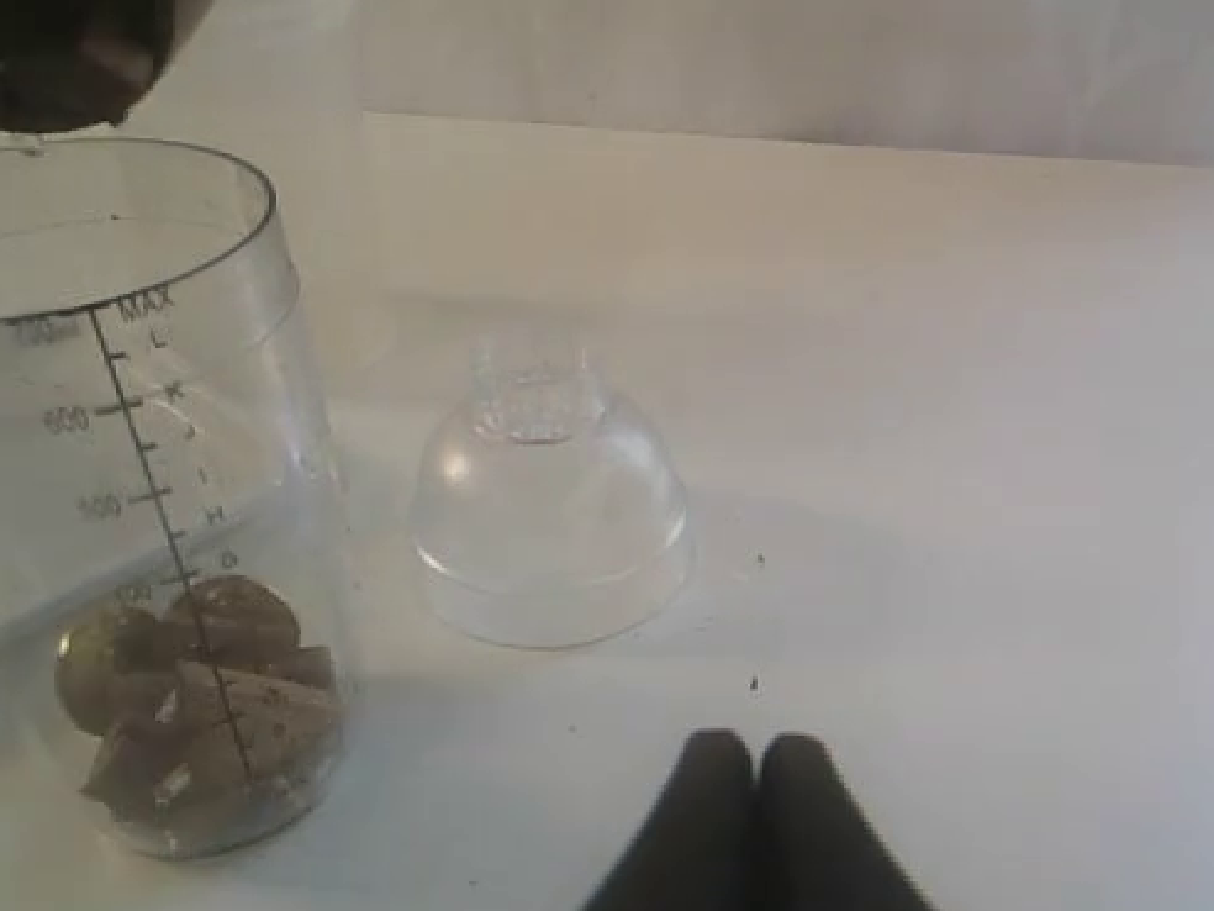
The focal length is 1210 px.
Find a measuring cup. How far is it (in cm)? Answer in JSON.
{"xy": [149, 566], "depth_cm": 24.0}
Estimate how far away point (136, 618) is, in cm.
24.3
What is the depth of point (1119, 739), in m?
0.338
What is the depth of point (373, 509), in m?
0.421
